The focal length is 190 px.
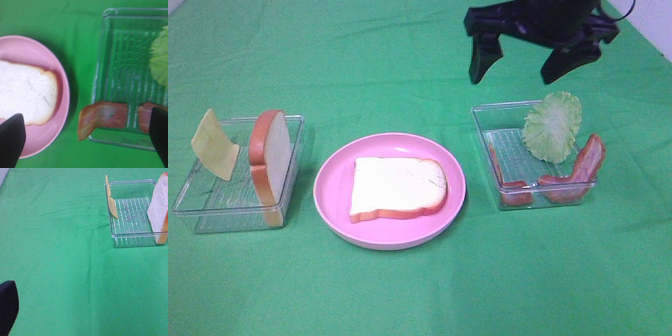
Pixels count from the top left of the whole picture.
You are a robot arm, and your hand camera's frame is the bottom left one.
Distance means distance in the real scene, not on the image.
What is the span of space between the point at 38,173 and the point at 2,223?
232 mm

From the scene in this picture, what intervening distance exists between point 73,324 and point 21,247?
0.710 ft

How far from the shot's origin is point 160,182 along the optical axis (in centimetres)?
38.4

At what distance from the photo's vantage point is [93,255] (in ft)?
1.426

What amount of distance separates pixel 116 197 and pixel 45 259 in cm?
26.8

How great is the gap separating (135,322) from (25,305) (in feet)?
0.671

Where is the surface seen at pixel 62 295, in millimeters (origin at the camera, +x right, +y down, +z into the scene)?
(-41, 83, 386)

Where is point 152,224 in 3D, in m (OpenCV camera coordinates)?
(0.162, -0.064, 0.449)

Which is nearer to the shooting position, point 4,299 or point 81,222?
point 4,299

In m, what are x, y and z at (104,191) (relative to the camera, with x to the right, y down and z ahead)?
(0.060, -0.178, 0.566)

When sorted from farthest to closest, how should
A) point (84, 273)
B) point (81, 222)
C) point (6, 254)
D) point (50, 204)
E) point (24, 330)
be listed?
1. point (50, 204)
2. point (81, 222)
3. point (6, 254)
4. point (84, 273)
5. point (24, 330)

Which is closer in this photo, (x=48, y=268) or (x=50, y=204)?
(x=48, y=268)

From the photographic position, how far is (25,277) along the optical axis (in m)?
0.416

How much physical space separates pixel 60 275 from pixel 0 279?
4.83 inches

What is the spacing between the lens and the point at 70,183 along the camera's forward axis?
60.2 cm

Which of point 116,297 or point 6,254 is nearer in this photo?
point 116,297

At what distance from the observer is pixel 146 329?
0.335m

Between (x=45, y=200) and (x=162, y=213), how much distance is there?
1.088 feet

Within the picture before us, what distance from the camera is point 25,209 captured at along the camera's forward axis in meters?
0.544

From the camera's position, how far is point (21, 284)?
40.7 centimetres

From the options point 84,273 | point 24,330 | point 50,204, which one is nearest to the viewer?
point 24,330

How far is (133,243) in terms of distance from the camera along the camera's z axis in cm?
44.3

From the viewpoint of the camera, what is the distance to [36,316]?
0.367 metres
